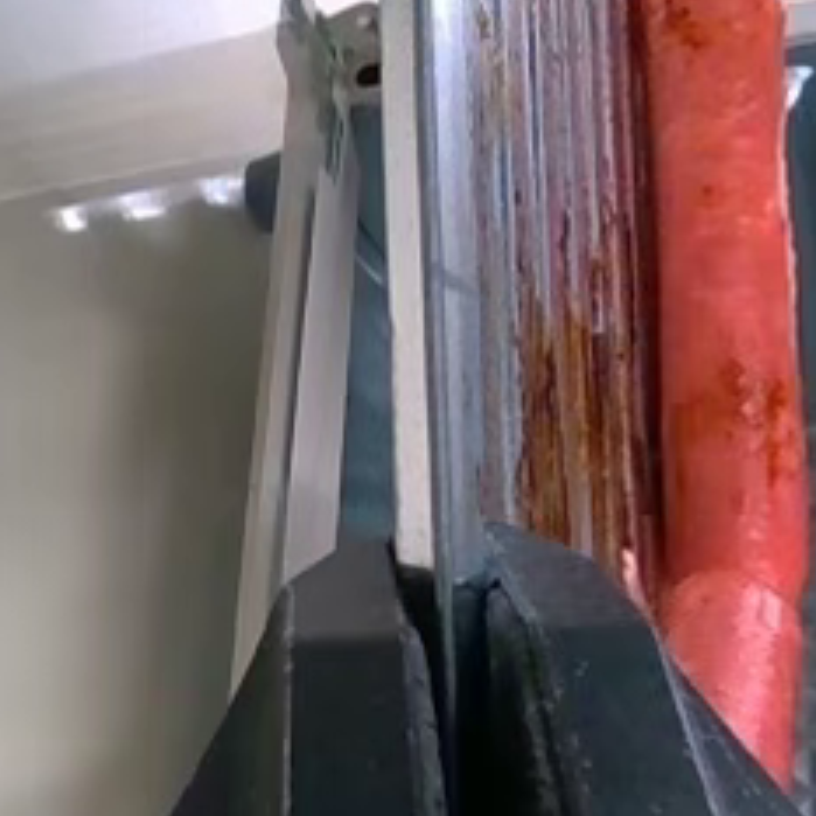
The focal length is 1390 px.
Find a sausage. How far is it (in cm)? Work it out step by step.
Position in the image: (712, 22)
Endpoints: (655, 315), (795, 312)
Size in the image = sqrt((795 - 655)^2 + (315 - 312)^2) = 140 px
Real size ≈ 1.6 cm
Depth = focal length * real size / size in the image = 1390 * 1.6 / 140 = 15.9 cm
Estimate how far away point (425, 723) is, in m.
0.070
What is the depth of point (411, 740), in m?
0.068
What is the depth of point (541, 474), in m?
0.117
